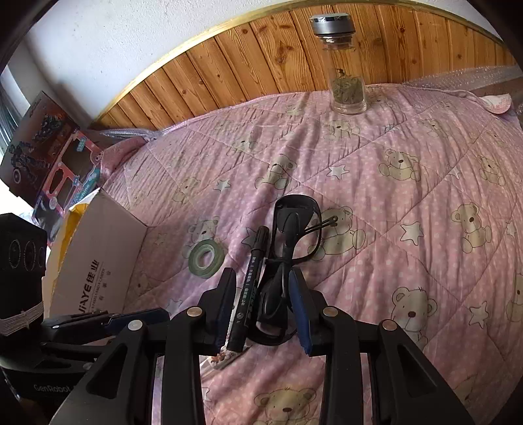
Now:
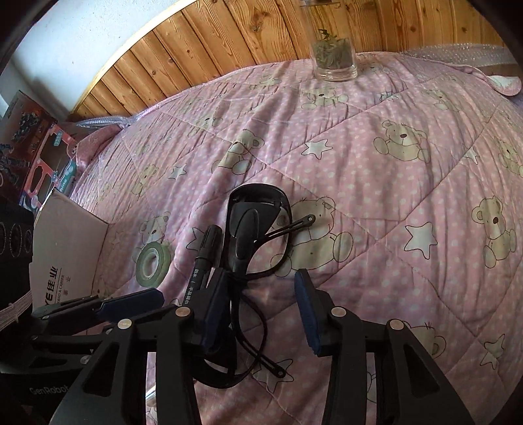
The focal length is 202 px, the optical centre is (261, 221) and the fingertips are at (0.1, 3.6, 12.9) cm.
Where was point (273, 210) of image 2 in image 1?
[308, 212]
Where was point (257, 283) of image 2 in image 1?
[298, 266]
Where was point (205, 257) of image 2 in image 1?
[259, 248]
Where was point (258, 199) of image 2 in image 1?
[296, 205]
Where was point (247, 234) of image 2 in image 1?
[292, 229]
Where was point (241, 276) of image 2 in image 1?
[289, 260]
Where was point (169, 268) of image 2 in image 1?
[225, 259]
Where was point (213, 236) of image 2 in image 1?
[264, 234]
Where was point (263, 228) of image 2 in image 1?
[303, 225]
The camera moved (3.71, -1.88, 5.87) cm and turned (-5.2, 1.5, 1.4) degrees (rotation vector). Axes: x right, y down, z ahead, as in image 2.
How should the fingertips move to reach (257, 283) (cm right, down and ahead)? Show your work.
Same point in image 1: (298, 266)
Lens distortion: small
Without the rotation = (298, 266) rotated by (5.2, -1.5, -1.4) degrees = (293, 246)
Shift in y = 246 - 283 = -37 px
Pixels from centre = 246 - 221 = 25 px
Depth = (focal length * move down - pixels from centre * move ahead) / shift = (202 * (-1.88) - 25 * 5.87) / (-37) = (-379.76 - 146.75) / (-37) = -526.51 / (-37) = 14.2 cm
Right of the camera = (x - centre x) * depth / focal length = (257 - 261) * 14.2 / 202 = -0.3 cm
Down from the camera = (y - centre y) * depth / focal length = (283 - 221) * 14.2 / 202 = 4.4 cm
Offset = (right, down, depth) - fingertips = (-0.3, 4.4, 14.2) - (0.1, 3.6, 12.9) = (-0.4, 0.8, 1.3) cm
Is that point where the fingertips would close? maybe
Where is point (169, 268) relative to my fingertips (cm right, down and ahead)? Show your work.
Same point in image 1: (225, 259)
Lens distortion: too large to triangulate
Depth ≈ 16.7 cm
Right of the camera ≈ -8.3 cm
Down from the camera ≈ 4.3 cm
Offset = (right, down, depth) - fingertips = (-8.3, 4.3, 16.7) - (0.1, 3.6, 12.9) = (-8.4, 0.7, 3.8) cm
Is that point where the fingertips would close? no
